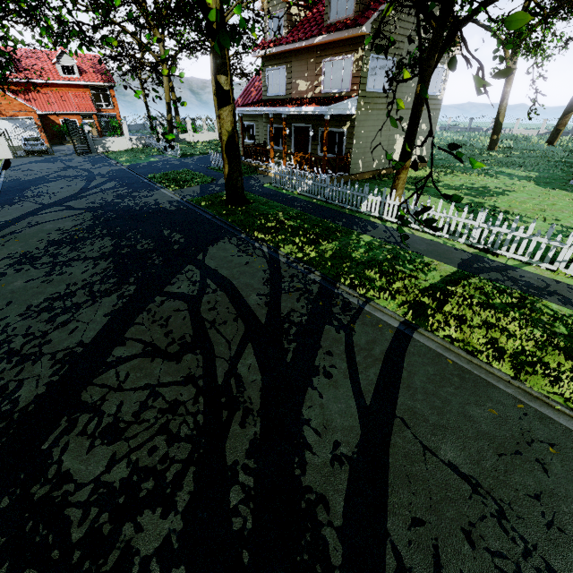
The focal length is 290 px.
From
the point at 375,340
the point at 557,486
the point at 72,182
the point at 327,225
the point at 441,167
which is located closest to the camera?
the point at 557,486

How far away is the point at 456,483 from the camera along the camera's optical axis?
322 centimetres

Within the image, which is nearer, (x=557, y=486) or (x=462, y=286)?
(x=557, y=486)

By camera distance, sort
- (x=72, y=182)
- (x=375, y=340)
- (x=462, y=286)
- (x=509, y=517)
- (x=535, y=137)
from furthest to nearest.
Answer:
(x=535, y=137)
(x=72, y=182)
(x=462, y=286)
(x=375, y=340)
(x=509, y=517)

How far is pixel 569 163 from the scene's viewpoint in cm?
2072

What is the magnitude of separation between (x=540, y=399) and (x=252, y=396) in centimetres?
420

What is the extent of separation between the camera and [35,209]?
11945mm

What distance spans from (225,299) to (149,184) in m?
13.0

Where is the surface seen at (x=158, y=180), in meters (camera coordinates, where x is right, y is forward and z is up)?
(-7.40, 16.61, 6.15)

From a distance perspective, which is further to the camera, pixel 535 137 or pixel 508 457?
pixel 535 137

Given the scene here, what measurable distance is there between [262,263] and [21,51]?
159ft

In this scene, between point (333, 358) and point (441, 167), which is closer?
point (333, 358)

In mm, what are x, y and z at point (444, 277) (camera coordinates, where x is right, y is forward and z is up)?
(3839, 6961, 207)

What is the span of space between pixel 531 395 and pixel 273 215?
29.9 feet

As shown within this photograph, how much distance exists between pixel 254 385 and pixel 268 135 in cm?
1934

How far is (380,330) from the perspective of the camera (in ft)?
17.9

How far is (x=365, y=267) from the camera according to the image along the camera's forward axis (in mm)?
7523

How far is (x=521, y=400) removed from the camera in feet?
13.7

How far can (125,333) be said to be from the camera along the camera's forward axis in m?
5.36

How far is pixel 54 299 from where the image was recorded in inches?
249

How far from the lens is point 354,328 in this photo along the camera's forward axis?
18.1ft

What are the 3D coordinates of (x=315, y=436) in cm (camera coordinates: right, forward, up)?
(37, 368, -192)

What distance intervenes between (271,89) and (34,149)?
2323 cm
